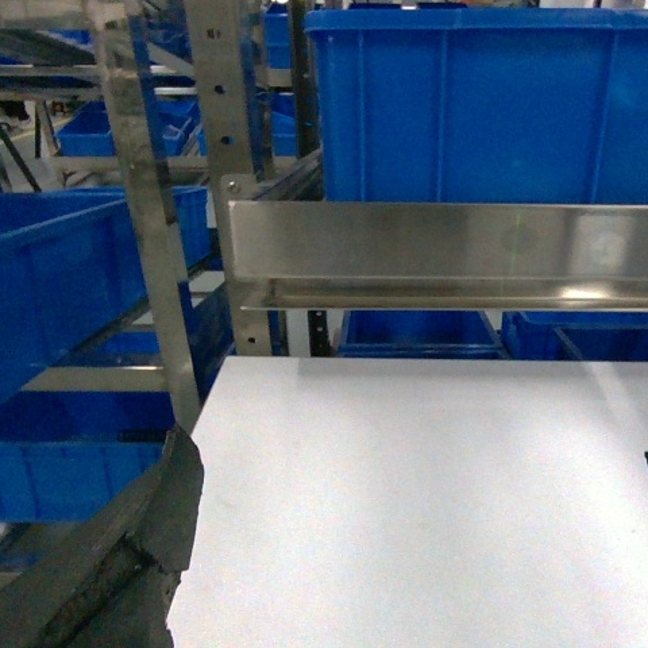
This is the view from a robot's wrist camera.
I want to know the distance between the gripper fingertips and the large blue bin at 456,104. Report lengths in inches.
16.6

